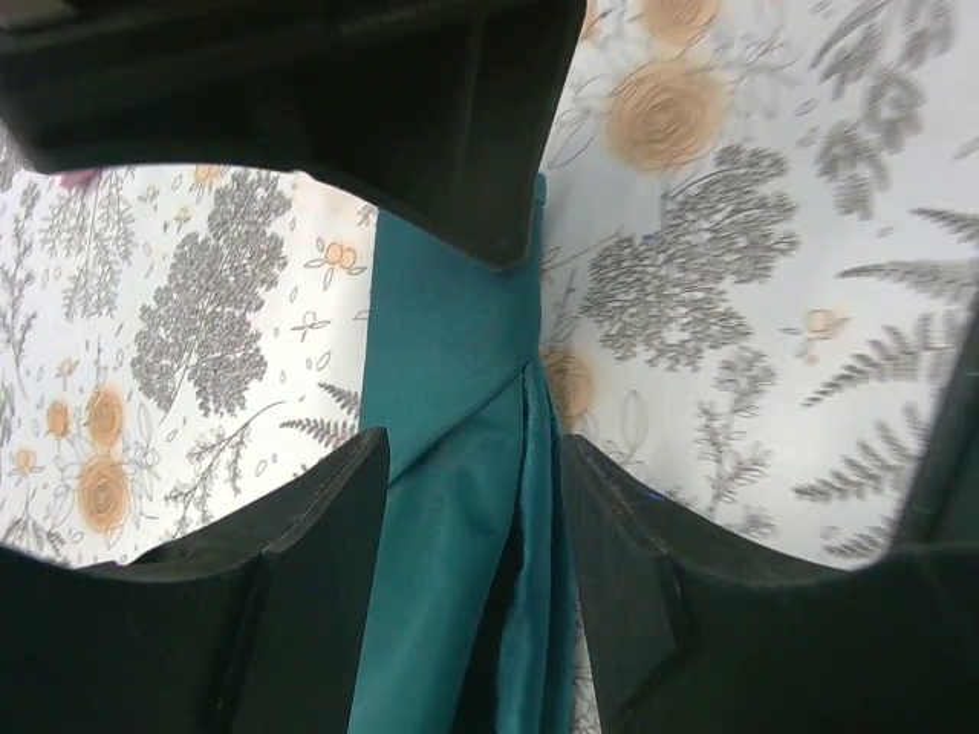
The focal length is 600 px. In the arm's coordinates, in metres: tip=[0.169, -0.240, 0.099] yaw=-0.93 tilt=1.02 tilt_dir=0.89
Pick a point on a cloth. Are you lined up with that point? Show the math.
Cloth: at (453, 373)
Going straight down, the gripper lands at: (540, 441)
Offset right in the image: about -0.028 m
Offset up in the image: about 0.022 m
Image right, in the arm's axes = (cos(yaw), sin(yaw)) = (cos(-0.93), sin(-0.93)) = (0.598, -0.802)
Image up, in the arm's axes = (-sin(yaw), cos(yaw)) = (0.802, 0.598)
Move = offset right * image right + offset up * image up = -0.028 * (0.598, -0.802) + 0.022 * (0.802, 0.598) = (0.001, 0.036) m
New position = tip + move = (0.169, -0.240) + (0.001, 0.036) = (0.170, -0.204) m
Distance to move = sqrt(0.001^2 + 0.036^2) = 0.036 m
Lined up (within 0.02 m)? 0.036 >= 0.02, so no
